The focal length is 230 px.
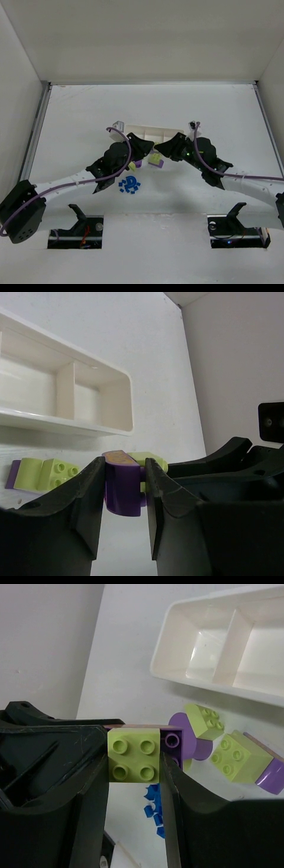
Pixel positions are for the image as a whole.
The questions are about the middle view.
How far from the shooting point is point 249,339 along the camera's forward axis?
67.2 cm

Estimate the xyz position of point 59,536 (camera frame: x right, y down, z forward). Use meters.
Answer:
(-0.023, 0.029, 0.064)

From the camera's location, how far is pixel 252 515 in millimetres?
33

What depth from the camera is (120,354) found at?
441 mm

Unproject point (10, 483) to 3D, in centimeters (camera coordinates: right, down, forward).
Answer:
(-13.6, 5.1, 23.5)

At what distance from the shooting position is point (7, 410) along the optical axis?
192 mm

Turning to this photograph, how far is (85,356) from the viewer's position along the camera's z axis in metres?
0.281

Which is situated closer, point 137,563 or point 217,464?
point 217,464

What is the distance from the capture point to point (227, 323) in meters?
0.710

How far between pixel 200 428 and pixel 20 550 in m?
0.688

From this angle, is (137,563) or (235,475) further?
(137,563)

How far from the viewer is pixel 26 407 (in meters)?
0.266

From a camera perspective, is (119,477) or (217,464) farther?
(217,464)

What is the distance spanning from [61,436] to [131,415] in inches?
3.93

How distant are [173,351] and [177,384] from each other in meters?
0.097

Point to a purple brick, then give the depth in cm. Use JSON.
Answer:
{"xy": [122, 497], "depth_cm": 13.9}

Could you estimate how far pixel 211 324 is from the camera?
2.428ft
